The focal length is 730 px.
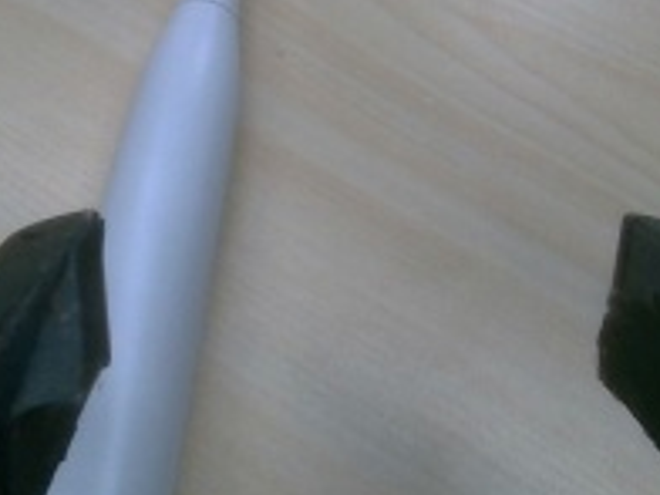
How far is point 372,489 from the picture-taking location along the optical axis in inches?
5.83

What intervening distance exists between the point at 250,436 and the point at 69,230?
0.078 meters

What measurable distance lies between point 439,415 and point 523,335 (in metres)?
0.027

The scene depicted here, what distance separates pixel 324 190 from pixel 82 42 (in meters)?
0.075

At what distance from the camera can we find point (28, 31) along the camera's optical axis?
0.183 meters

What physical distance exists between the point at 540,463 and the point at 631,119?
0.302 feet

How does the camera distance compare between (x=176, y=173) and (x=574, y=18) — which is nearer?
(x=176, y=173)

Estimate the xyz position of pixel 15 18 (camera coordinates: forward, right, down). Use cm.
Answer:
(18.4, -8.3, -6.0)

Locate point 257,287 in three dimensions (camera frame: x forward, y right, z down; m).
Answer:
(0.162, -0.016, 0.009)

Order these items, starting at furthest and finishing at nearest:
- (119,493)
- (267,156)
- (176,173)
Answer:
(267,156), (176,173), (119,493)

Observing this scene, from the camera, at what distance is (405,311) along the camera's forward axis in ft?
0.537

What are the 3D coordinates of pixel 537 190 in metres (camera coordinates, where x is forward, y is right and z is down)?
(0.180, 0.050, -0.014)

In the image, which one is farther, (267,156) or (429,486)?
(267,156)

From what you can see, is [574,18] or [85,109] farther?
[574,18]

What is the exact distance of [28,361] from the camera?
0.071 m

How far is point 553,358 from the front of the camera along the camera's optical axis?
0.534 feet

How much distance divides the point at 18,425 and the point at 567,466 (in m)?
0.118

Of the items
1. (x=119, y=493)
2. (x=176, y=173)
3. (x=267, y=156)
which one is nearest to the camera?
(x=119, y=493)

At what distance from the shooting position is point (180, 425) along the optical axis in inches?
5.45

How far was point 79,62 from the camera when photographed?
0.181 m

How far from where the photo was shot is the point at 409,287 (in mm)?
166

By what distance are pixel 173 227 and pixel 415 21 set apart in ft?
0.310

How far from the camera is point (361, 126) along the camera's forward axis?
0.597ft
